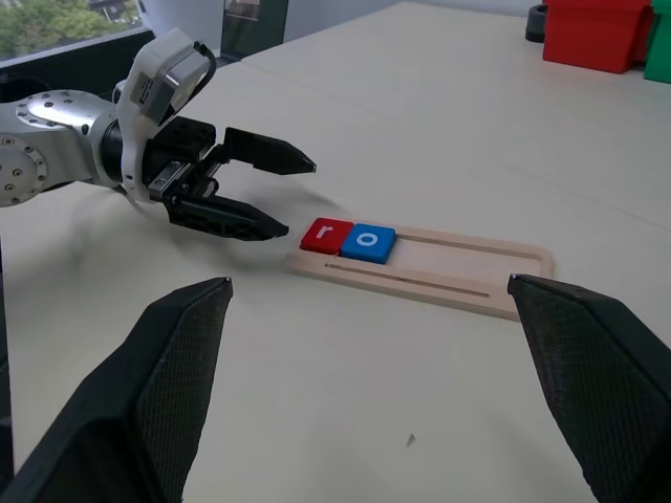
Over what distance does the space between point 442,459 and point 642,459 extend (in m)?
0.133

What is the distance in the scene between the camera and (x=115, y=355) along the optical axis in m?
0.065

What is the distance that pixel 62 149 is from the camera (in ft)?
0.902

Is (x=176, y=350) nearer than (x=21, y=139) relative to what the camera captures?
Yes

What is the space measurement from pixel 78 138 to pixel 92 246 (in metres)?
0.103

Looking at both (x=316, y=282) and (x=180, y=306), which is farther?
(x=316, y=282)

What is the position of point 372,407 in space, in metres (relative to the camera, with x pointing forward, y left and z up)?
(0.203, -0.021, -0.077)

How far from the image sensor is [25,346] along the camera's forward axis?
273 millimetres

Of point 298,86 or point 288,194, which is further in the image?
point 298,86

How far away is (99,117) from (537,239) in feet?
1.012

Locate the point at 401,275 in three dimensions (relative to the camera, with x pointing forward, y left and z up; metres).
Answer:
(0.270, -0.046, -0.015)

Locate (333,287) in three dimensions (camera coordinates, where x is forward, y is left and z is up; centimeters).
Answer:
(27.4, -0.2, -2.4)

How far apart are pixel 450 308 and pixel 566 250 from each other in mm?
94

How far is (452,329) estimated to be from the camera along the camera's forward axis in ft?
0.777

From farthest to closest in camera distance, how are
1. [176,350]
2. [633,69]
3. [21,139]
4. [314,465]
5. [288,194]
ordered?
[633,69]
[288,194]
[21,139]
[314,465]
[176,350]

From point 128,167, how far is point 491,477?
0.867 ft

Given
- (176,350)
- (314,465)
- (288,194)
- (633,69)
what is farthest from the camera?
(633,69)

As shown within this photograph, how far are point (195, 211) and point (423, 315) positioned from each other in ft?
0.509

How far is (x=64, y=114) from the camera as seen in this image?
27.4 centimetres

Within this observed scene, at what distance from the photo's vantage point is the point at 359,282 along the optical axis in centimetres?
26.9

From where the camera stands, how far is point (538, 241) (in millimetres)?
281

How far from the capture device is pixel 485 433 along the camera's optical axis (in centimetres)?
18.3

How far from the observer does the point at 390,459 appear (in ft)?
0.597
